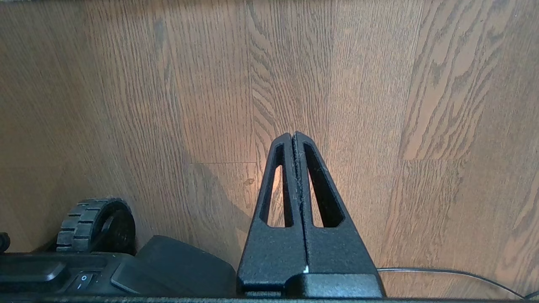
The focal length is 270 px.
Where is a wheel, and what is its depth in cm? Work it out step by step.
Location: (98, 224)
Edges: (62, 224), (134, 226)
Size in the image = √((134 − 62)² + (226 − 224)²) = 72 px
True size ≈ 11.9 cm
Distance = focal length × true size / size in the image = 270 × 11.9 / 72 = 44.6 cm
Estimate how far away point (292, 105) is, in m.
0.442
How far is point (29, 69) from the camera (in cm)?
43.7
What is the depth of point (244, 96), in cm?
44.1
